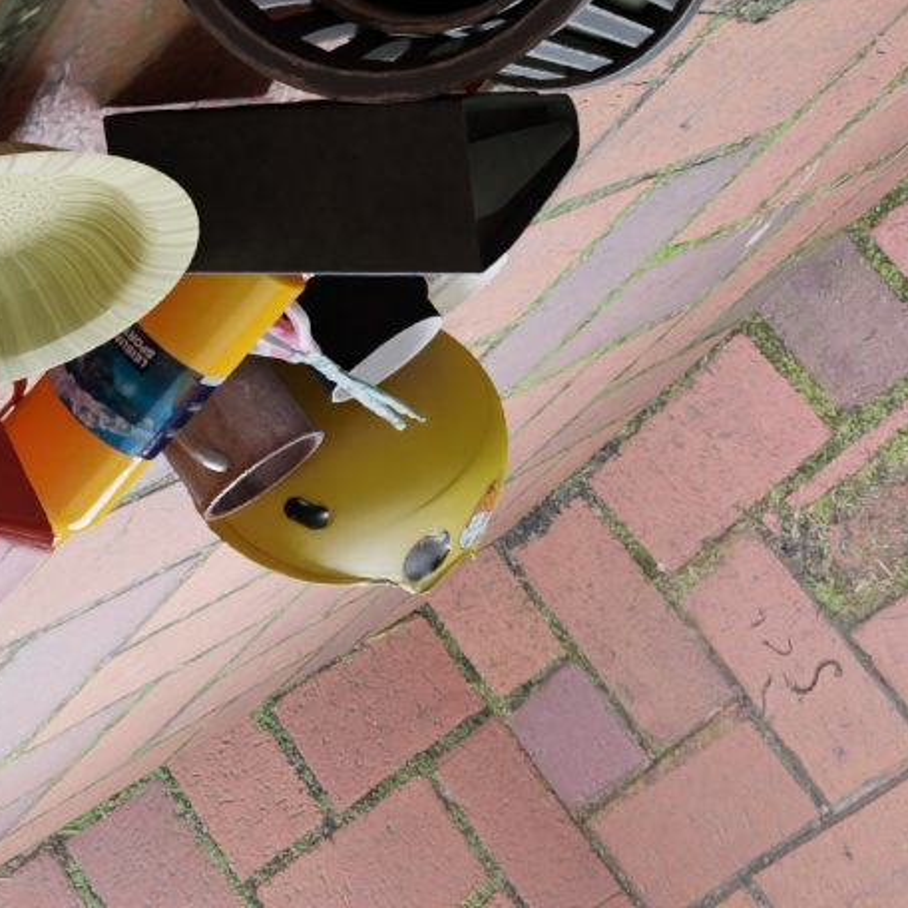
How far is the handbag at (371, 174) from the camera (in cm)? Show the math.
Opposite edges: (106, 150), (578, 129)
True span ~ 22.0 cm
Apparent span = sqrt((578 - 106)**2 + (150 - 129)**2) = 472 px
Focal length ~ 1830 px
Distance from the camera = focal length * true span / apparent span = 1830 * 22.0 / 472 = 85.3 cm
